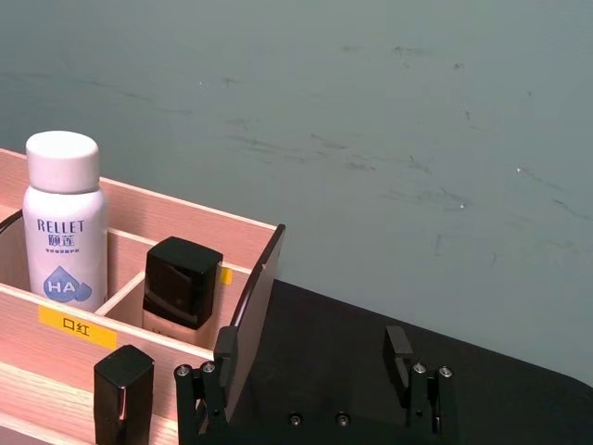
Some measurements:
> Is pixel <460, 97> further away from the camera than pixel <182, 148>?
no
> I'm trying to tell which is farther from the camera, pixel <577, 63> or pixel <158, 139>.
pixel <158, 139>
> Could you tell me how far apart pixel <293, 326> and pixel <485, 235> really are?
23.1 cm
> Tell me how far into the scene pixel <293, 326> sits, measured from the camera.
39.0 cm
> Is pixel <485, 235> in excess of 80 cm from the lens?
no
